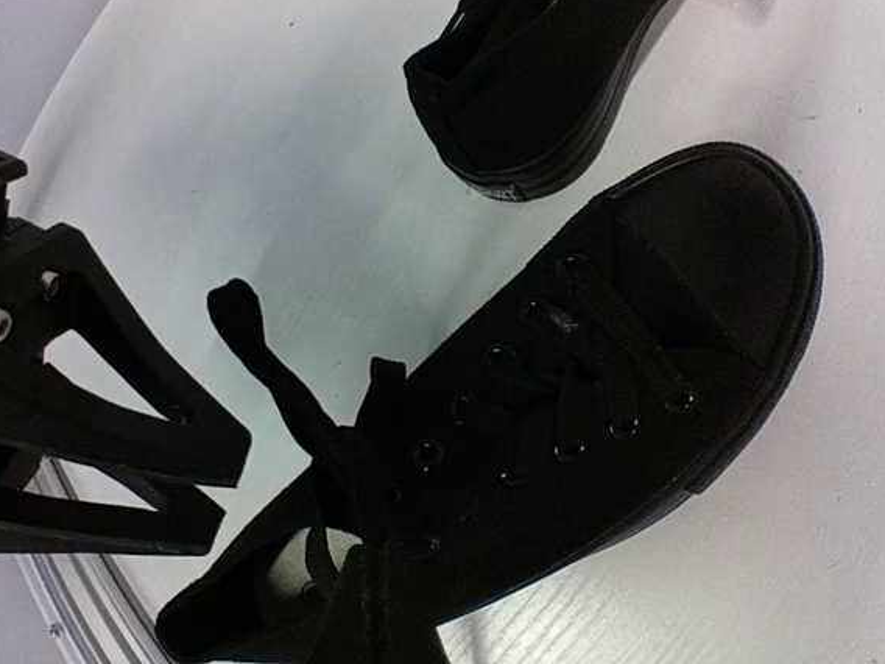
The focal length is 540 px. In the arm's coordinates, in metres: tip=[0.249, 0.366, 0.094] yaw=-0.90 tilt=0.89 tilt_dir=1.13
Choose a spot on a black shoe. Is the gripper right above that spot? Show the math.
Black shoe: pixel (603, 387)
Where the gripper would land: (471, 528)
Gap right in the image ≈ 0.036 m
Gap up in the image ≈ 0.036 m
Image right, in the arm's axes = (cos(yaw), sin(yaw)) = (cos(-0.90), sin(-0.90)) = (0.622, -0.783)
Image up, in the arm's axes = (-sin(yaw), cos(yaw)) = (0.783, 0.622)
Move = gap right × image right + gap up × image up = 0.036 × (0.622, -0.783) + 0.036 × (0.783, 0.622) = (0.051, -0.006) m
Target = tip + move = (0.249, 0.366) + (0.051, -0.006) = (0.300, 0.360) m
Length of the move = √(0.051² + (-0.006)²) = 0.051 m
Lined up (within 0.02 m)? 0.051 ≥ 0.02, so no
